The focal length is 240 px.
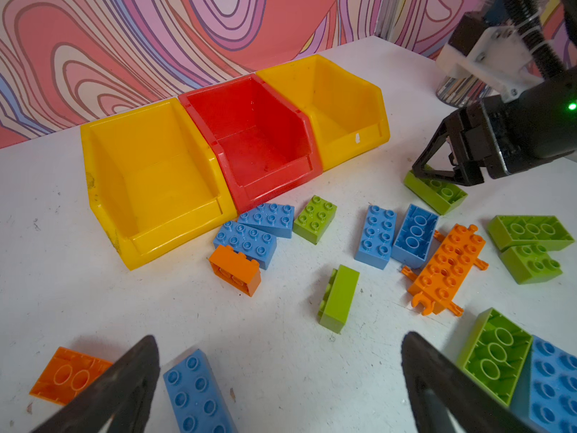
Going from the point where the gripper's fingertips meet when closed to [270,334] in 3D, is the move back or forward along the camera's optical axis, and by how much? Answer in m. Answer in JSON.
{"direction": "forward", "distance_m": 0.131}

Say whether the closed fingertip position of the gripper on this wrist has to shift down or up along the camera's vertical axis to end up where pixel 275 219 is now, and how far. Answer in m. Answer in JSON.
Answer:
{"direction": "up", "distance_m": 0.045}

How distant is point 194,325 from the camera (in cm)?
22.9

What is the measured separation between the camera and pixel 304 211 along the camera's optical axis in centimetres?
29.0

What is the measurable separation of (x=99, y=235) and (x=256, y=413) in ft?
0.844

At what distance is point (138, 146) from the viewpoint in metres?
0.327

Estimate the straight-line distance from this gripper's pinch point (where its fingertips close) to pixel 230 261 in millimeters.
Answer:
148

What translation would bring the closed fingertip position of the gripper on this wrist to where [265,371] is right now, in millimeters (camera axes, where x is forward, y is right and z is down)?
(114, -15, 75)

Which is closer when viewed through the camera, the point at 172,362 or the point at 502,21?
the point at 172,362

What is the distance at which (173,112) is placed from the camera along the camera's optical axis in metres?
0.324

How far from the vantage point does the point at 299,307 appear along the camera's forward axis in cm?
24.2

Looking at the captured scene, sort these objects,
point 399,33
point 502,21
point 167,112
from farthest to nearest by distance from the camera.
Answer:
point 399,33, point 167,112, point 502,21

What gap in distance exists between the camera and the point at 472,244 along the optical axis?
0.268 m

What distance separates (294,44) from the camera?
0.610 m

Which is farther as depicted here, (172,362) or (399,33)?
(399,33)

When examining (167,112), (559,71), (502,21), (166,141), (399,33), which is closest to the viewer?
(559,71)

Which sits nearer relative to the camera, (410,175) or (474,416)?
(474,416)

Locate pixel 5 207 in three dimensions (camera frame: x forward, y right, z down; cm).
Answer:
(30.5, -38.2, -1.1)

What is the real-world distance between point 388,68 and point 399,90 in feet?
0.312

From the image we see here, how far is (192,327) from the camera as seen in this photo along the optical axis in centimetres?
22.7

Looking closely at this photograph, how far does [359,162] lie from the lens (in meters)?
0.368

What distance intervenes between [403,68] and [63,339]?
0.710m

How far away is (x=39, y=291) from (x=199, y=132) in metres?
0.232

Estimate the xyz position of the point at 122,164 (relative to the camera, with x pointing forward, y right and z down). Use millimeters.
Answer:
(329, -236, -69)

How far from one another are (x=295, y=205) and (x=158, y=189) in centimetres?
19.1

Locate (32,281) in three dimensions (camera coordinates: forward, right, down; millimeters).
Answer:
(247, -277, 66)

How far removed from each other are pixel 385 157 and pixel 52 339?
1.459 feet
